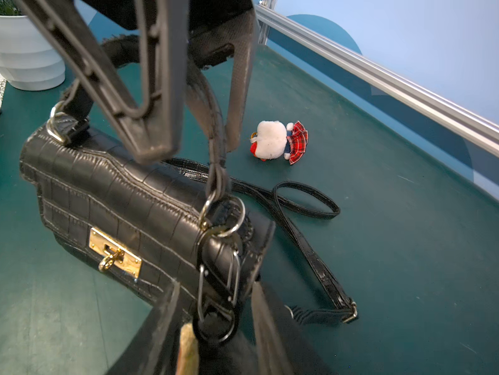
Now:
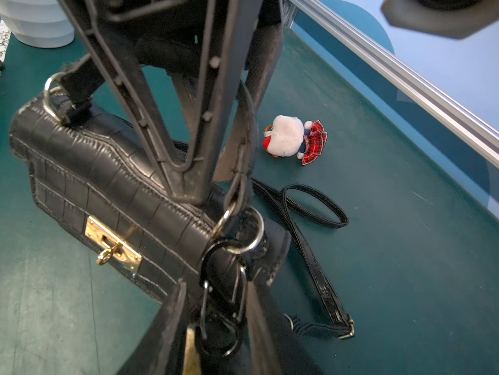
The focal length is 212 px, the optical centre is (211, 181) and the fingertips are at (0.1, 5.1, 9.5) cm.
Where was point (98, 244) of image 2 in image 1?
[101, 254]
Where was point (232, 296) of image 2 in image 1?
[226, 281]
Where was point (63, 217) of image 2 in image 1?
[68, 233]
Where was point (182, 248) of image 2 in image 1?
[175, 243]
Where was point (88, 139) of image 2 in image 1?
[88, 155]
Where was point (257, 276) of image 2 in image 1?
[246, 261]
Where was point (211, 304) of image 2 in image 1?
[207, 295]
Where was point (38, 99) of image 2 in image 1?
[43, 127]
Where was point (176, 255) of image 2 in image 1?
[171, 250]
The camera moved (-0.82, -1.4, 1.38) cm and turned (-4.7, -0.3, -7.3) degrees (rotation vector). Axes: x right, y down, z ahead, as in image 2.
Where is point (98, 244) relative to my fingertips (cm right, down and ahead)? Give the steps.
Same point in image 1: (101, 254)
Lens distortion: small
Without the rotation = (101, 254) rotated by (4.7, 0.3, 7.3) degrees = (98, 221)
Disparity in y = 221 − 244 = -23 px
Pixels from centre = 221 − 181 = 40 px
Depth = (focal length × move down − pixels from centre × move ahead) / disparity = (212 × (-1.4) − 40 × 1.38) / (-23) = (-296.8 − 55.2) / (-23) = -352 / (-23) = 15.3 cm
Right of the camera ≈ -8.2 cm
Down from the camera ≈ 4.3 cm
Offset = (right, down, depth) − fingertips = (-8.2, 4.3, 15.3) − (0.1, 5.1, 9.5) = (-8.3, -0.8, 5.8) cm
Between the fingers? no
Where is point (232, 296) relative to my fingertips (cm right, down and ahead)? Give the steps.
Same point in image 1: (226, 281)
Lens distortion: small
Without the rotation = (226, 281) rotated by (4.7, 0.3, 7.3) degrees = (215, 262)
Disparity in y = 262 − 296 = -34 px
Pixels from centre = 262 − 181 = 81 px
Depth = (focal length × move down − pixels from centre × move ahead) / disparity = (212 × (-1.4) − 81 × 1.38) / (-34) = (-296.8 − 111.78) / (-34) = -408.58 / (-34) = 12.0 cm
Right of the camera ≈ 1.2 cm
Down from the camera ≈ 6.1 cm
Offset = (right, down, depth) − fingertips = (1.2, 6.1, 12.0) − (0.1, 5.1, 9.5) = (1.1, 1.0, 2.5) cm
Between the fingers? no
